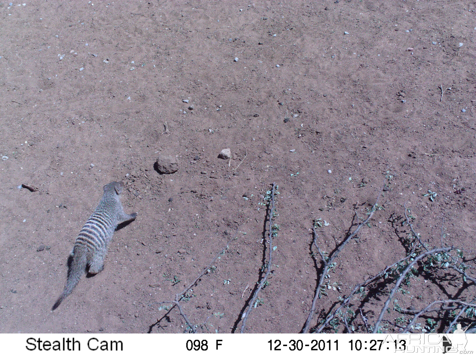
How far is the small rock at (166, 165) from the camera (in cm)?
405.5
